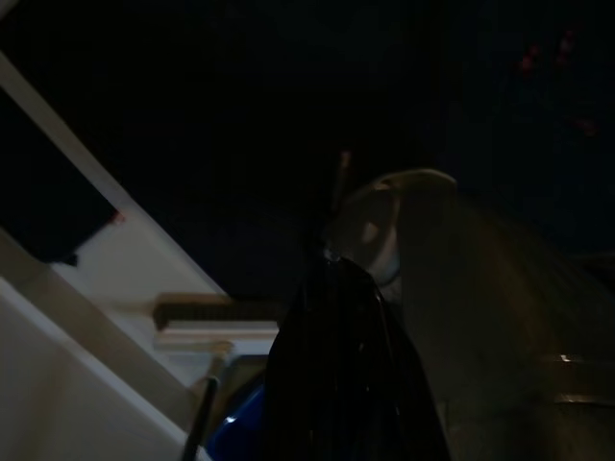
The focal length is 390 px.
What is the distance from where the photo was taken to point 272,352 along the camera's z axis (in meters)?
0.075

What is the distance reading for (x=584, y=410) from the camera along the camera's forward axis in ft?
0.301
